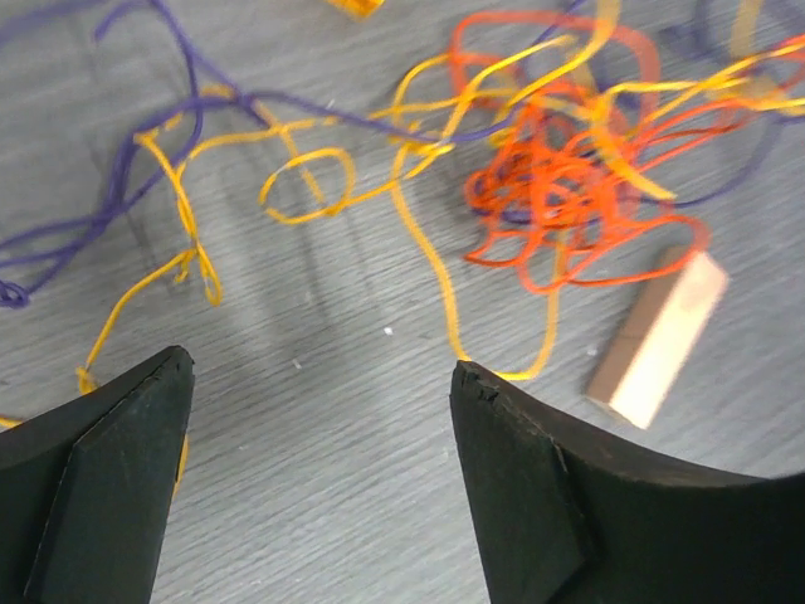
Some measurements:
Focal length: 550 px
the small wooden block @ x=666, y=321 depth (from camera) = 0.219 m
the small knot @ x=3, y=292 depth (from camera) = 0.151 m
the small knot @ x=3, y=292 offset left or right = Left: 0.088 m
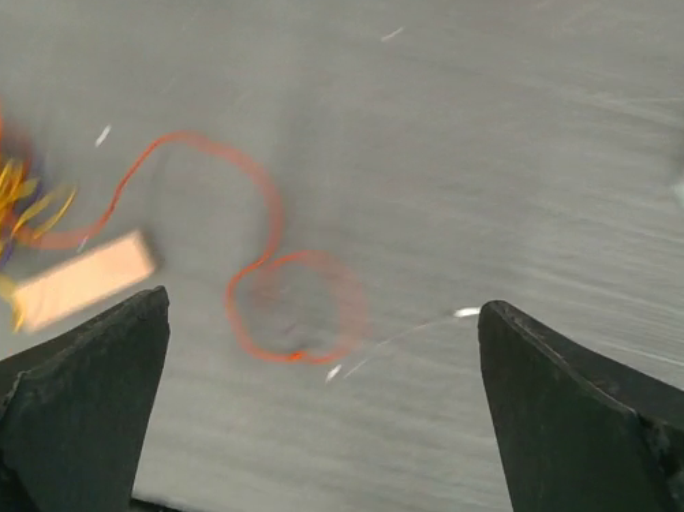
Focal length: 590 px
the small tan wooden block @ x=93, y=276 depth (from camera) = 0.321 m
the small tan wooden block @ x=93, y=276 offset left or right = Left: 0.128 m
